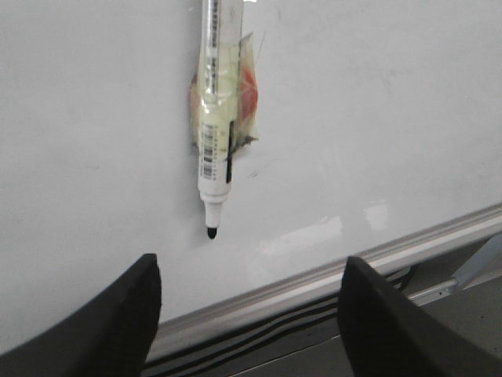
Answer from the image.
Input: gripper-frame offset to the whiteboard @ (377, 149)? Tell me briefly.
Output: Looks like 0.071 meters right, 0.010 meters up and 0.104 meters forward.
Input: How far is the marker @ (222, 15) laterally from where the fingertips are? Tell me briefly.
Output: 0.010 meters left.
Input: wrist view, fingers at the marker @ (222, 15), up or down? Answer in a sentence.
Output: I'd say up.
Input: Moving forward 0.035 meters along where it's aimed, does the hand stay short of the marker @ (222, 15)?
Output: yes
